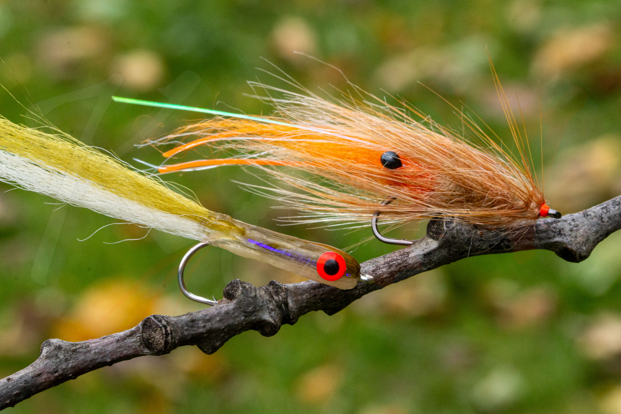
### To pick up the fishing fly at (x=367, y=162), how wide is it across?
about 0.9in

### How far is the silver hook at (x=181, y=277) from the fishing fly at (x=367, y=162)?
about 1.5in

### What is the true length of the fishing fly at (x=367, y=162), not its size in pixels?
about 3.2in

